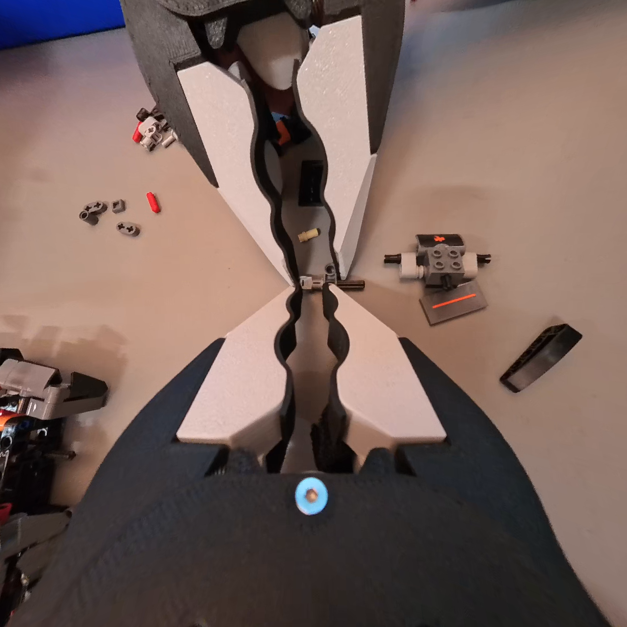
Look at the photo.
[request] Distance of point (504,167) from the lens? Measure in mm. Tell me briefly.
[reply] Looks like 159 mm.
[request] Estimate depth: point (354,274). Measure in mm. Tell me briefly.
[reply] Estimated at 158 mm.
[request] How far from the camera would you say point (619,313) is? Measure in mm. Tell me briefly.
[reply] 135 mm.
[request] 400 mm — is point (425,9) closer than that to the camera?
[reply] Yes.
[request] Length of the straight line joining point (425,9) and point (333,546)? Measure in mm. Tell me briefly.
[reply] Roughly 305 mm in a straight line.
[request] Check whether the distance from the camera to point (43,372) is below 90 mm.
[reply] No.
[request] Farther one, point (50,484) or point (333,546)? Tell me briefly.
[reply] Point (50,484) is the farther one.
